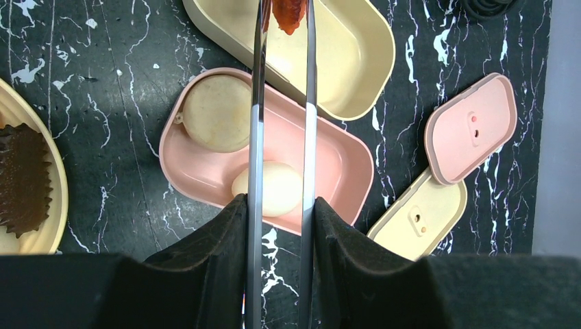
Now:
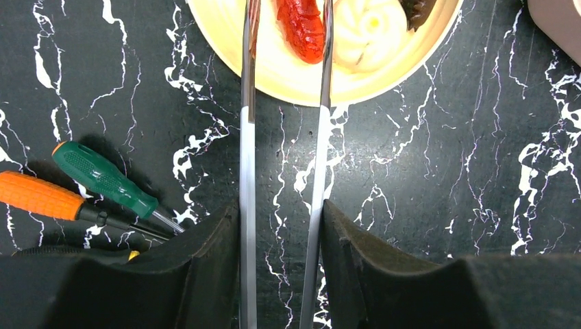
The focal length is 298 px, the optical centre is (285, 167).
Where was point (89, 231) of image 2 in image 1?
out of view
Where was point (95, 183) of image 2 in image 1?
out of view
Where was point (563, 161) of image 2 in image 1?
[271, 277]
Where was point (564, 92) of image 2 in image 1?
hidden
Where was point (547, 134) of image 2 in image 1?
hidden
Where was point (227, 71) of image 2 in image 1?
out of view
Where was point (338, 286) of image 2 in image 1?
on the gripper
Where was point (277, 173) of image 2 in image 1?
out of view
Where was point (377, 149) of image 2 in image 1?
out of view
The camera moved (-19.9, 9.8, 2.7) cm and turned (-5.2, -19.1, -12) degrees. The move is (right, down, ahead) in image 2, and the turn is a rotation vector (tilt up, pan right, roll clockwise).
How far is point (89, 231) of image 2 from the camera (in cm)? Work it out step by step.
Match in image 1: out of view, so can't triangulate
Depth by eye ≈ 27.2 cm
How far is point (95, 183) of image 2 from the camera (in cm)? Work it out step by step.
Match in image 1: out of view, so can't triangulate
Depth by eye ≈ 23.5 cm
